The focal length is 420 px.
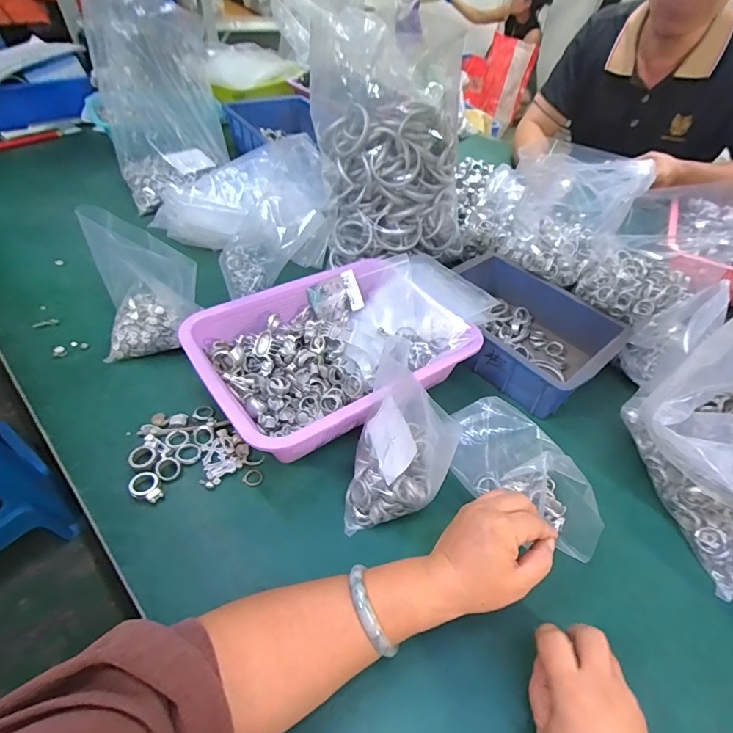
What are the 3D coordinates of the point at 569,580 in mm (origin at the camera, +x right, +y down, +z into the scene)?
(195, 205, 377)

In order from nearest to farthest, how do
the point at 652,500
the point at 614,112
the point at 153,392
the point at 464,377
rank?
1. the point at 652,500
2. the point at 153,392
3. the point at 464,377
4. the point at 614,112

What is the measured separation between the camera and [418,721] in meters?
0.300

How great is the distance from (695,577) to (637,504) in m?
0.081

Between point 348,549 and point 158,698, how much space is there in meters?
0.187

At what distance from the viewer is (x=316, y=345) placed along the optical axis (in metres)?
0.537

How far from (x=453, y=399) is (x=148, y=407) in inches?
14.83

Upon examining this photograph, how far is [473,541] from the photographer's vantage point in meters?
0.303

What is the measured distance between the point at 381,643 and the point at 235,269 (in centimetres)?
56.9

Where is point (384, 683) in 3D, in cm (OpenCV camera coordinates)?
(1.5, 25.1, 31.6)

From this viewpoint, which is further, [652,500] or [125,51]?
[125,51]

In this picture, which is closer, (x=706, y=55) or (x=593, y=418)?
(x=593, y=418)

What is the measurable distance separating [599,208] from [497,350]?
1.003ft

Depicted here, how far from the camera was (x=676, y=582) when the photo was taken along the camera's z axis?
373 mm

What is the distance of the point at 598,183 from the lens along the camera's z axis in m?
0.612

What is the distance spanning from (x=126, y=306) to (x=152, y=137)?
1.513ft

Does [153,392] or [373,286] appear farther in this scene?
[373,286]

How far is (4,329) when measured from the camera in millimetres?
587

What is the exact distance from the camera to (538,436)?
41.9 cm

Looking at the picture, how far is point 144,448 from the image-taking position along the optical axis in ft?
1.480

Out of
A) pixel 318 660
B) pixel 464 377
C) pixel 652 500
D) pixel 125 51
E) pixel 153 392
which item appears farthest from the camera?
pixel 125 51

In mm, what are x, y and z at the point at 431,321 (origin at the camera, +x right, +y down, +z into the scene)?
(86, -57, 543)

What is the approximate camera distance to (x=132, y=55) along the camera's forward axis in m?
0.795
